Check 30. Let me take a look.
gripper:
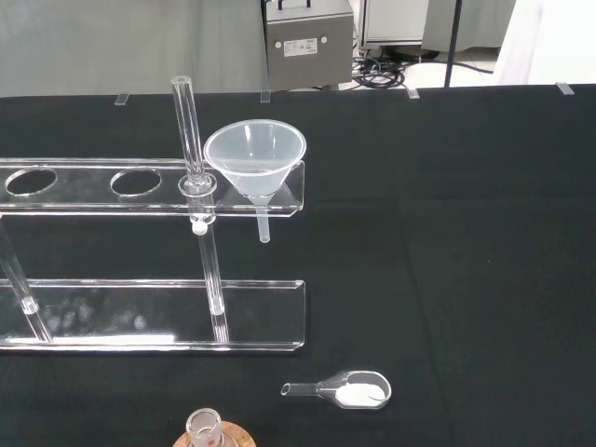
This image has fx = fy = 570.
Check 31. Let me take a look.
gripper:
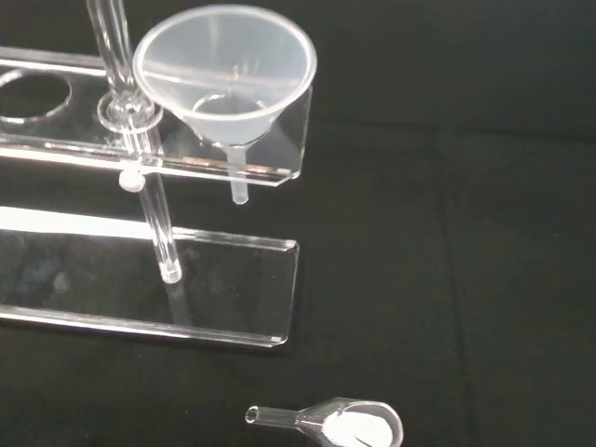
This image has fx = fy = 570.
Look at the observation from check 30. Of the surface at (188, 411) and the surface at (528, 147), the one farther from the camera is the surface at (528, 147).
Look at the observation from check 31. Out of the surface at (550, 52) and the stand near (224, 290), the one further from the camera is the surface at (550, 52).
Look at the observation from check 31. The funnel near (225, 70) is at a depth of three hundred sixteen millimetres.
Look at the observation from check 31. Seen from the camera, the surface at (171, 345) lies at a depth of four hundred twenty-nine millimetres.
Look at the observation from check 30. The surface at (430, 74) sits two thousand one hundred fifty-five millimetres from the camera.
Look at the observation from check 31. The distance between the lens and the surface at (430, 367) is four hundred thirty-one millimetres.
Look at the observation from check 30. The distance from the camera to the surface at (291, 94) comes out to one thousand forty-three millimetres.
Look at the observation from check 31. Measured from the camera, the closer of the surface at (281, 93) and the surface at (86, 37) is the surface at (281, 93).
